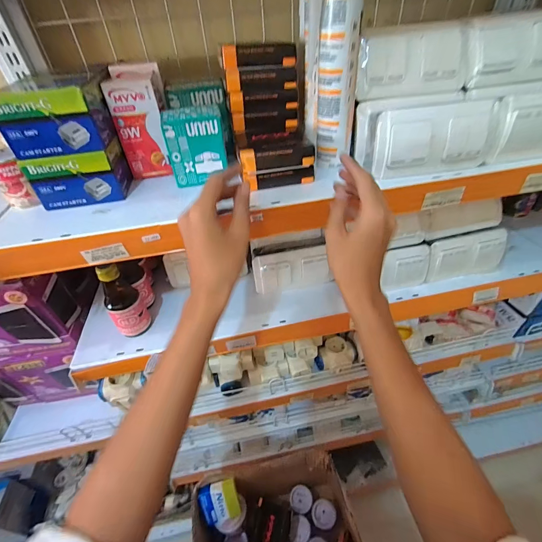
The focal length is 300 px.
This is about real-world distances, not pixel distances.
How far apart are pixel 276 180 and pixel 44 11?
476 millimetres

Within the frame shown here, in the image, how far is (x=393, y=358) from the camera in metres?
0.259

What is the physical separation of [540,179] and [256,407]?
641mm

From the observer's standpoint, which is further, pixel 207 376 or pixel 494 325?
pixel 494 325

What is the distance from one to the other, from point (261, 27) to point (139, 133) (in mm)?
320

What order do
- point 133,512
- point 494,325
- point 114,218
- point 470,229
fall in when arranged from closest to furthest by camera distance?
1. point 133,512
2. point 114,218
3. point 470,229
4. point 494,325

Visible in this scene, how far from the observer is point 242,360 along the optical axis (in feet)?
2.023

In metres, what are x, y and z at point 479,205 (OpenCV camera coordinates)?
(0.355, -0.113, 0.513)

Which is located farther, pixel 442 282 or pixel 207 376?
pixel 207 376

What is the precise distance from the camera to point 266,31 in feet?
1.772

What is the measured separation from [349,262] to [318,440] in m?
0.815

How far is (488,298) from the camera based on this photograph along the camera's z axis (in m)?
0.553

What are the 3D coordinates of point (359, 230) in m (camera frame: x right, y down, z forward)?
(0.082, -0.037, 0.278)

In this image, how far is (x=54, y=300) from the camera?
0.520 m

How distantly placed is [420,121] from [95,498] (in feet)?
1.544

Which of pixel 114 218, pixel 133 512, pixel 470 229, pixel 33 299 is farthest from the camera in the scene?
pixel 470 229

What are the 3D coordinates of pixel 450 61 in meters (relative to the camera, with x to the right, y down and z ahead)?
(0.230, -0.269, 0.385)

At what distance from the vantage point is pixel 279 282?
1.791 ft

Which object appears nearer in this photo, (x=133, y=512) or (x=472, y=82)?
(x=133, y=512)

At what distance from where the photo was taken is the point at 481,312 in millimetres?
703

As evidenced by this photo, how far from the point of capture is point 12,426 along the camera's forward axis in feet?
2.176

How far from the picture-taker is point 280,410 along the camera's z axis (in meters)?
0.761

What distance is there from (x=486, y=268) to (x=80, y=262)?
2.209ft
